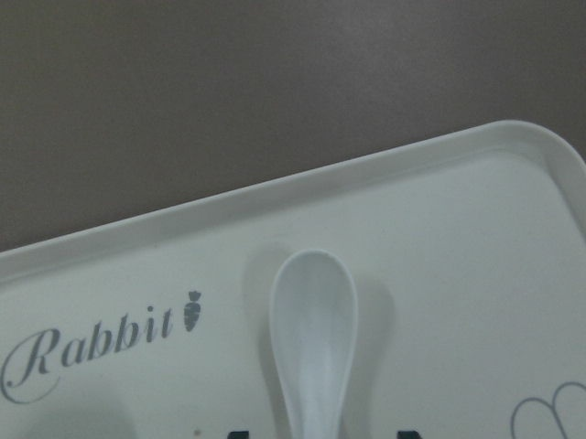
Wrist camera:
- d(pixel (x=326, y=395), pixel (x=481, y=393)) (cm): 6.8
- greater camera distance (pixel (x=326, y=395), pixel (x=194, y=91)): pixel (x=194, y=91)
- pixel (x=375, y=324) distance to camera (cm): 18.7
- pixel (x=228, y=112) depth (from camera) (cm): 21.7
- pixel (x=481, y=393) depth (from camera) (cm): 18.0
